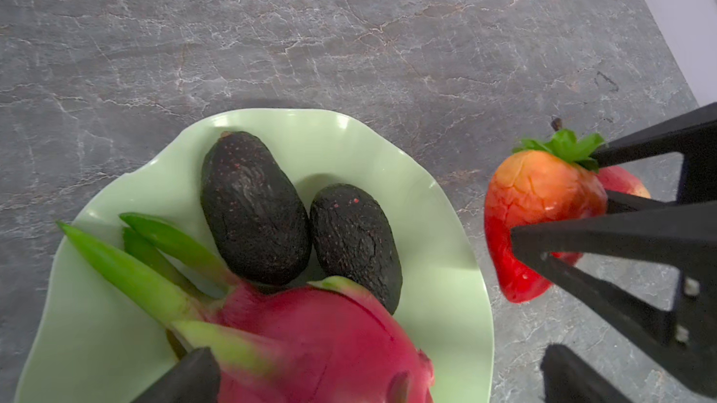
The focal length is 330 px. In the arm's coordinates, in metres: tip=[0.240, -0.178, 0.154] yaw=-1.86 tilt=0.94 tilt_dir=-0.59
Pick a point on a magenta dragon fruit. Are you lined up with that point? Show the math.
Magenta dragon fruit: pixel (329, 379)
Where the gripper would land if it went straight down: (324, 360)
Offset right in the picture ≈ 0.002 m
Offset up in the picture ≈ -0.007 m
Picture right, in the arm's axes = (cos(yaw), sin(yaw)) = (cos(-1.86), sin(-1.86)) = (-0.285, -0.958)
Picture up, in the arm's axes = (-sin(yaw), cos(yaw)) = (0.958, -0.285)
Move = offset right × picture right + offset up × picture up = 0.002 × (-0.285, -0.958) + (-0.007) × (0.958, -0.285) = (-0.007, 0.000) m
New position = tip + move = (0.240, -0.178) + (-0.007, 0.000) = (0.233, -0.178) m
Distance to move = √((-0.007)² + 0.000²) = 0.007 m
Lined up (within 0.02 m)? 0.007 < 0.02, so yes
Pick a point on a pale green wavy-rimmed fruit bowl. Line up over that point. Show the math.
Pale green wavy-rimmed fruit bowl: pixel (103, 348)
Where the gripper would land if it went straight down: (324, 360)
Offset right in the picture ≈ -0.090 m
Offset up in the picture ≈ 0.005 m
Picture right, in the arm's axes = (cos(yaw), sin(yaw)) = (cos(-1.86), sin(-1.86)) = (-0.285, -0.958)
Picture up, in the arm's axes = (-sin(yaw), cos(yaw)) = (0.958, -0.285)
Move = offset right × picture right + offset up × picture up = -0.090 × (-0.285, -0.958) + 0.005 × (0.958, -0.285) = (0.030, 0.085) m
New position = tip + move = (0.240, -0.178) + (0.030, 0.085) = (0.270, -0.093) m
Distance to move = √(0.030² + 0.085²) = 0.090 m
Lined up before the move (within 0.02 m)? 0.090 ≥ 0.02, so no
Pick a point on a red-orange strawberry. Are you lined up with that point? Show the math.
Red-orange strawberry: pixel (535, 202)
Where the gripper would land if it went straight down: (324, 360)
Offset right in the picture ≈ 0.080 m
Offset up in the picture ≈ 0.058 m
Picture right, in the arm's axes = (cos(yaw), sin(yaw)) = (cos(-1.86), sin(-1.86)) = (-0.285, -0.958)
Picture up, in the arm's axes = (-sin(yaw), cos(yaw)) = (0.958, -0.285)
Move = offset right × picture right + offset up × picture up = 0.080 × (-0.285, -0.958) + 0.058 × (0.958, -0.285) = (0.033, -0.093) m
New position = tip + move = (0.240, -0.178) + (0.033, -0.093) = (0.273, -0.271) m
Distance to move = √(0.033² + (-0.093)²) = 0.099 m
Lined up (within 0.02 m)? 0.099 ≥ 0.02, so no
